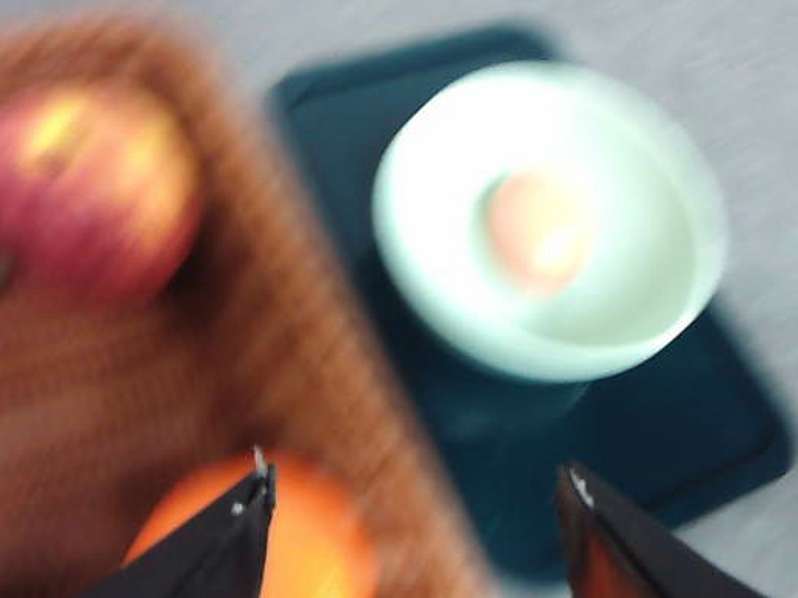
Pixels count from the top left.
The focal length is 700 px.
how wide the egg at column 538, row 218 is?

5.6 centimetres or so.

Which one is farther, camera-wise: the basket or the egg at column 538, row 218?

The egg is the more distant one.

